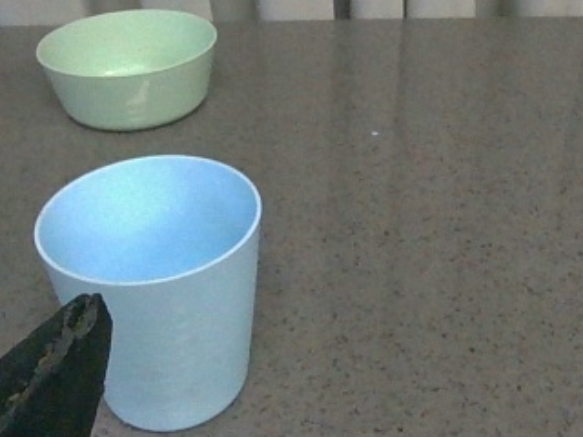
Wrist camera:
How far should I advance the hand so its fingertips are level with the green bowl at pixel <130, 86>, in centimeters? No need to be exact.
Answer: It's 33 cm.
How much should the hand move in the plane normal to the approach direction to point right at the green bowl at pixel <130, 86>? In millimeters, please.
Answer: In the gripper frame, pointing the fingers straight at the green bowl at pixel <130, 86> calls for a shift of 127 mm left and 121 mm down.
